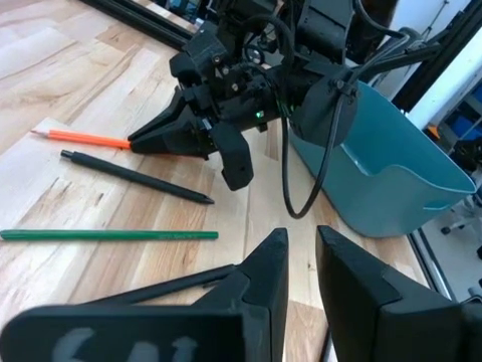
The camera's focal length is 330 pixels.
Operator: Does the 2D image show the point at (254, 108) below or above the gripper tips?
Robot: The point at (254, 108) appears above the gripper tips in the 2D image.
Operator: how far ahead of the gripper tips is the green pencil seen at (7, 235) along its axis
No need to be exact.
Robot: About 10 cm, forward only.
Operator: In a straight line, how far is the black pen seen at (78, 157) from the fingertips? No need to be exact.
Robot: That's about 26 cm.
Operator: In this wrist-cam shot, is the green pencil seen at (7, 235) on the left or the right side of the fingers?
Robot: For the green pencil seen at (7, 235), it's left.
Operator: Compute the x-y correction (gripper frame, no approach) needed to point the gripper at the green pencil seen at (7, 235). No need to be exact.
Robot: It's 19 cm to the left and 5 cm down.
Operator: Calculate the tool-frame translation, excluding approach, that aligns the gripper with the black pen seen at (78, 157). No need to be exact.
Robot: To line the gripper up with the black pen seen at (78, 157) in its own frame, it should move 18 cm to the left and 2 cm down.
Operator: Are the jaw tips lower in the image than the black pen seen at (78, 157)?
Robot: Yes.
